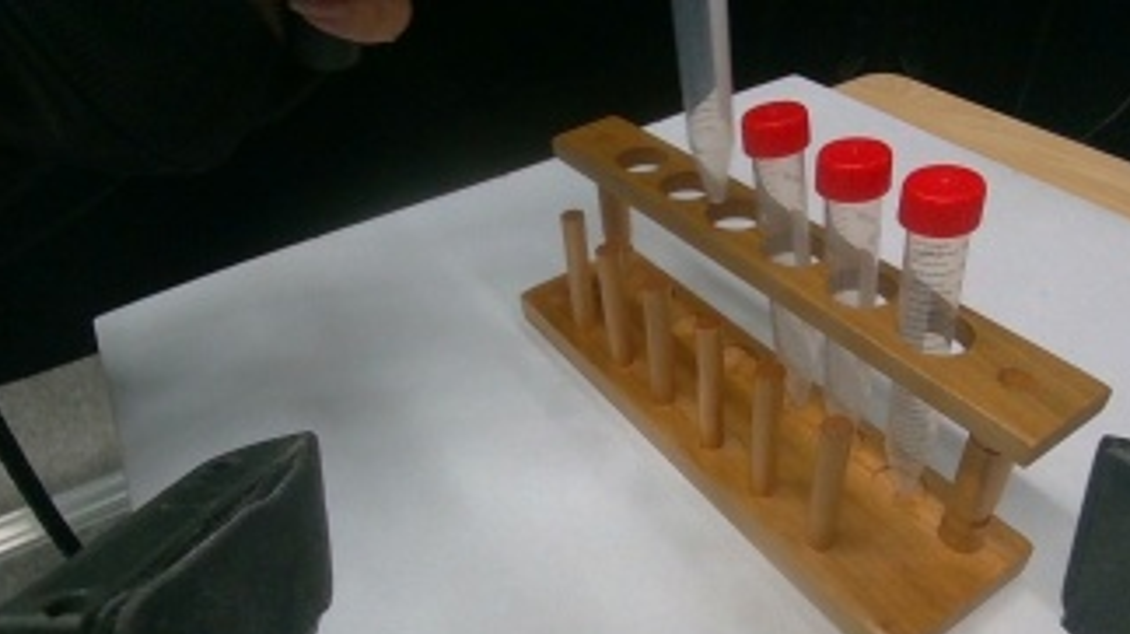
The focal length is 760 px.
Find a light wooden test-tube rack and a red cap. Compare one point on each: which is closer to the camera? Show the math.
Light wooden test-tube rack: pixel (893, 558), depth ≈ 25.3 cm
Red cap: pixel (942, 208), depth ≈ 19.3 cm
Depths: 19.3 < 25.3
Answer: red cap
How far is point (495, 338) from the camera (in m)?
0.382
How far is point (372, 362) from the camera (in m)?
0.375
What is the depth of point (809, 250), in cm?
26.8
